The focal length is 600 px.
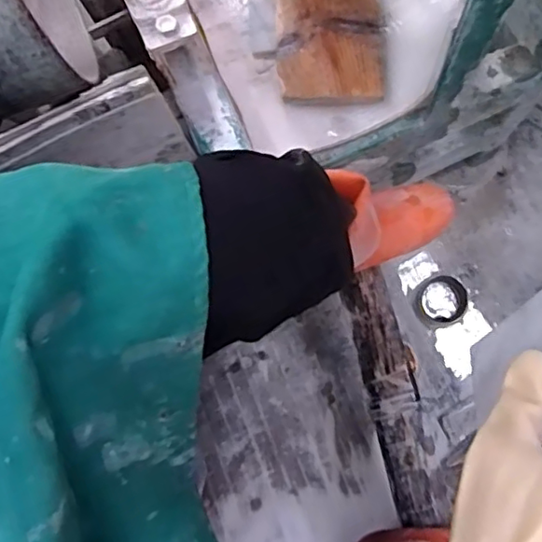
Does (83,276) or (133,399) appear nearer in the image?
(83,276)

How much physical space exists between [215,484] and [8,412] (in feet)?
2.544

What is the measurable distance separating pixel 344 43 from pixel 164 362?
460mm

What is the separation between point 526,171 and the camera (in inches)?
40.77

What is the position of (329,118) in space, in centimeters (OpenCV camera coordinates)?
(7.0, -18.0, 68.8)

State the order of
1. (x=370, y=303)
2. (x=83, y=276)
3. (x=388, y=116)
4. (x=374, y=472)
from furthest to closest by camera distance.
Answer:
(x=374, y=472) → (x=370, y=303) → (x=388, y=116) → (x=83, y=276)

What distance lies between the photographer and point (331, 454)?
1.025 metres

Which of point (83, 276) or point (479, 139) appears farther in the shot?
point (479, 139)

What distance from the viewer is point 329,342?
104.9cm

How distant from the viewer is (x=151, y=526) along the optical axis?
429 mm

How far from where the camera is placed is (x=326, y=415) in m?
1.034

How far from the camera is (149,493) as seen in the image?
1.411ft

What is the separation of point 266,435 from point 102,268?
76.1 cm

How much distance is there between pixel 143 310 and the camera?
13.73 inches

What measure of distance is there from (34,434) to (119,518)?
129mm

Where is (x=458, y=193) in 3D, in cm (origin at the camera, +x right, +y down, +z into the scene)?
(34.7, -14.2, 106.3)

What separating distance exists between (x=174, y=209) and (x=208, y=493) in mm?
797

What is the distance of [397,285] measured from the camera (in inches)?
41.91

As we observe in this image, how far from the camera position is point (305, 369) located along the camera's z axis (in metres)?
1.049

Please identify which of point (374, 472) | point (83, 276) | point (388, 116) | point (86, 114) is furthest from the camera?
point (374, 472)

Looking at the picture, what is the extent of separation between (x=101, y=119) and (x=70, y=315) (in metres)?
0.264

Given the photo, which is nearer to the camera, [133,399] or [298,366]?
[133,399]

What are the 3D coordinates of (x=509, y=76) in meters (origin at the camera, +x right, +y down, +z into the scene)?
(0.297, -0.241, 0.692)
